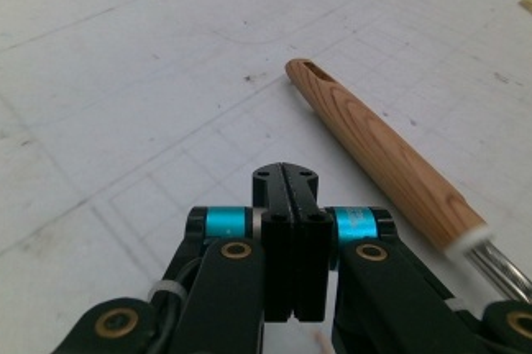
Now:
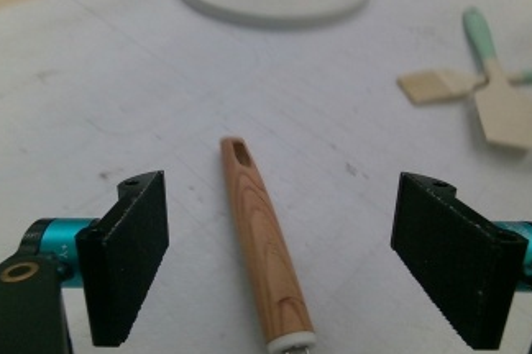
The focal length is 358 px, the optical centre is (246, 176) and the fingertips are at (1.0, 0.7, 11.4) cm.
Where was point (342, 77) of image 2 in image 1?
out of view
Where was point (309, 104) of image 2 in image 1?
[436, 21]
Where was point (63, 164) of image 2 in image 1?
[201, 68]
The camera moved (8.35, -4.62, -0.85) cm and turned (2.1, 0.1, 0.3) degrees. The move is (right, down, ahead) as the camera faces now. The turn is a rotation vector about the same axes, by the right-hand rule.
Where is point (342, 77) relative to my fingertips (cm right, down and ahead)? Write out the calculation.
In image 1: out of view, so can't triangulate
Depth by eye ≈ 27.4 cm
Right of the camera = (x − centre x) × depth ÷ focal length = (342 − 246) × 27.4 ÷ 358 = 7.3 cm
Down from the camera = (y − centre y) × depth ÷ focal length = (77 − 176) × 27.4 ÷ 358 = -7.6 cm
From the fingertips = (right, down, depth) − fingertips = (7.3, -7.6, 27.4) − (1.0, 0.7, 11.4) = (6.3, -8.3, 16.0) cm
Between the fingers? no
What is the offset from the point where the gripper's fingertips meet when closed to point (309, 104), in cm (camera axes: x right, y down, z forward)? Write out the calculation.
In image 1: (436, 21)
Lens distortion: small
Corrected for the turn = (436, 21) rotated by (-2.1, -0.1, -0.3) degrees = (432, 36)
Parallax in x = 432 − 309 = 123 px
Pixels from centre = 432 − 246 = 186 px
Depth = (focal length × move right − pixels from centre × move ahead) ÷ parallax = (358 × 8.35 − 186 × (-0.85)) ÷ 123 = (2989.3 − (-158.1)) ÷ 123 = 3147.4 ÷ 123 = 25.6 cm
Right of the camera = (x − centre x) × depth ÷ focal length = (309 − 246) × 25.6 ÷ 358 = 4.5 cm
Down from the camera = (y − centre y) × depth ÷ focal length = (104 − 176) × 25.6 ÷ 358 = -5.1 cm
From the fingertips = (right, down, depth) − fingertips = (4.5, -5.1, 25.6) − (1.0, 0.7, 11.4) = (3.5, -5.8, 14.2) cm
Between the fingers? no
